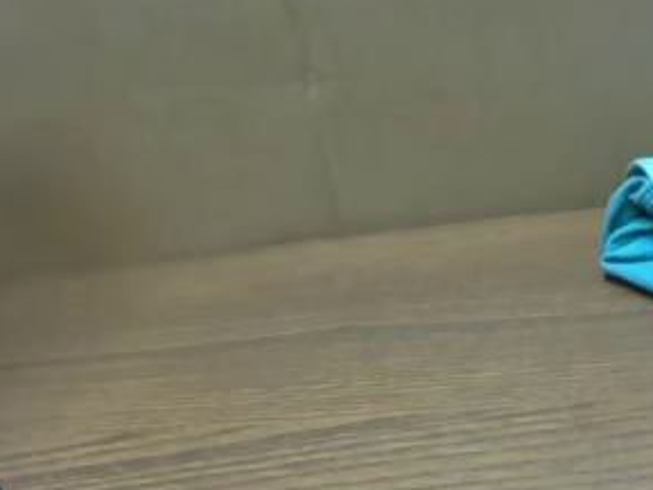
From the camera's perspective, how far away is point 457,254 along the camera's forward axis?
577 mm

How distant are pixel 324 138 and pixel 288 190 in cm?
5.9

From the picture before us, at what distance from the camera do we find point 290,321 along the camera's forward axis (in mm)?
532

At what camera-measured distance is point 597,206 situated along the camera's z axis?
0.610 metres

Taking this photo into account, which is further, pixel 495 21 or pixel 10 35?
pixel 10 35

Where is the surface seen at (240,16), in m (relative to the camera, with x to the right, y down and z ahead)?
(-0.066, -0.177, 0.572)

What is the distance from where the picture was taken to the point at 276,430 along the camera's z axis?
1.383ft

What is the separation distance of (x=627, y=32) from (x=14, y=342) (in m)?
0.534

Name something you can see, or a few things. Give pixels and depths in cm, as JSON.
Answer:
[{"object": "brown wall", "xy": [310, 30], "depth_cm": 57.2}]

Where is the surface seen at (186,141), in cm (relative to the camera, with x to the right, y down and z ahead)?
(-11.8, -8.8, 62.8)

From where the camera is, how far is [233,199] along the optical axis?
650mm

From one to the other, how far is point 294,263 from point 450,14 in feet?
0.775

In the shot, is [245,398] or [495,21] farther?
[495,21]

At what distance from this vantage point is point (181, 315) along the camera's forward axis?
0.578 metres

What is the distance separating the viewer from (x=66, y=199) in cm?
66.8

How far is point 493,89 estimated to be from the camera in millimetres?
577

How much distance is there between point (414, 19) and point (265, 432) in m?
0.328
